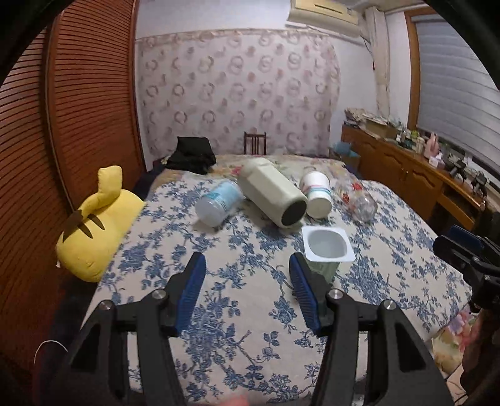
> Should a person facing the camera turn right to look at the yellow plush toy?
Yes.
> If the two vertical halves of the frame changed places, would the yellow plush toy be found to the left of the centre line?
No.
> Suppose a depth-based mist overlay is applied to the picture. Which of the pale green yogurt cup near 328,250 or the yellow plush toy would be hidden more by the mist?
The yellow plush toy.
